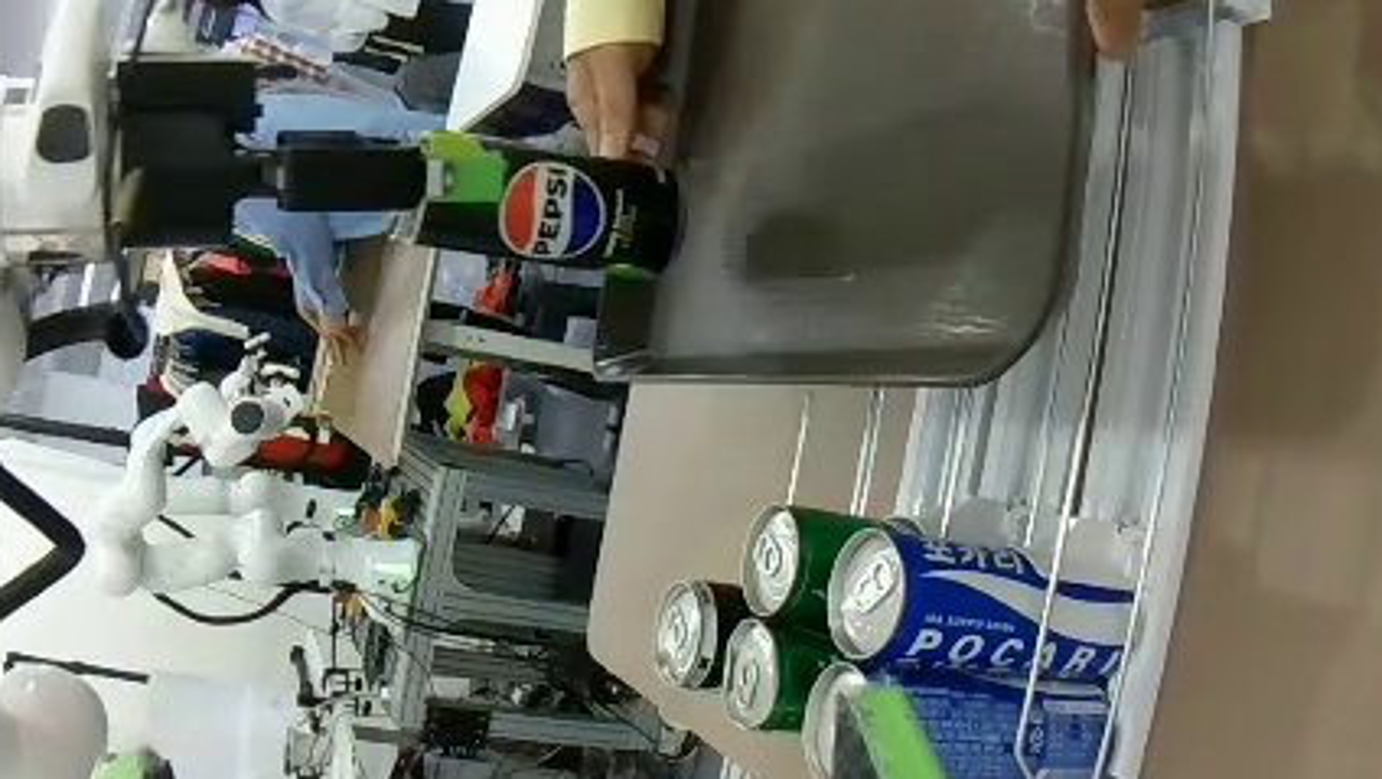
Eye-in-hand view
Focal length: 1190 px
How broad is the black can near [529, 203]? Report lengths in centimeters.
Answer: Just about 5.1 centimeters.
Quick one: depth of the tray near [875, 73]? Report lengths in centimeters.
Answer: 48.6 centimeters from the camera.
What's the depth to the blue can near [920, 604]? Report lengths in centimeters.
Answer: The blue can near [920, 604] sits about 43.3 centimeters away.
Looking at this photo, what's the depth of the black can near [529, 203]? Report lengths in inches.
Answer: It's roughly 21.2 inches from the lens.
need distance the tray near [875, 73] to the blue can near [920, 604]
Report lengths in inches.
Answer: About 8.8 inches, straight-line.
